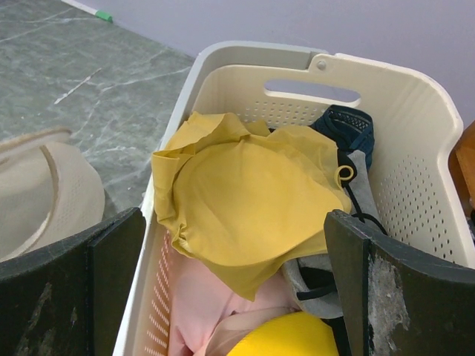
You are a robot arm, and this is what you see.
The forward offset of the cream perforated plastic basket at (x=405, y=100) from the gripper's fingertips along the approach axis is 21.5 centimeters.
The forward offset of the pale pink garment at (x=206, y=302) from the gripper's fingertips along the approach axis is 0.6 centimeters.
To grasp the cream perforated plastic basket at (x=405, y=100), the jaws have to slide right.
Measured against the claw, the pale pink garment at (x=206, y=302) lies left.
